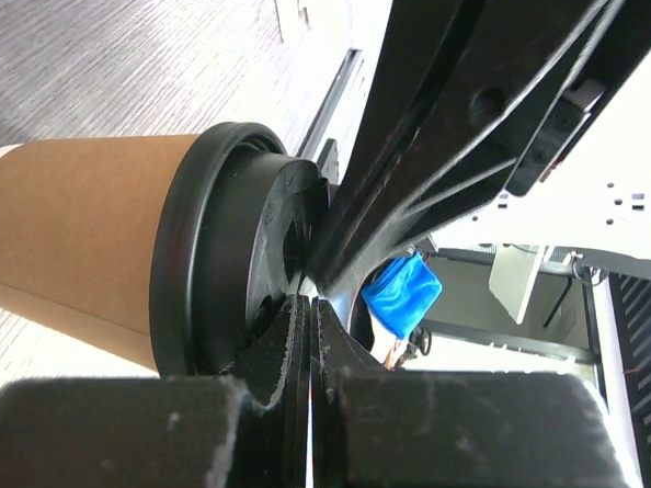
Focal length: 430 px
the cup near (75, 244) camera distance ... 107mm
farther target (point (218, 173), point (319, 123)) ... point (319, 123)
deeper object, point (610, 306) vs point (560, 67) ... point (610, 306)
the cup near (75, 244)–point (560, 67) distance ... 134mm
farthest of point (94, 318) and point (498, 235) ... point (498, 235)
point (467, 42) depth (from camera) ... 108mm
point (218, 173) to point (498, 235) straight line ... 358mm
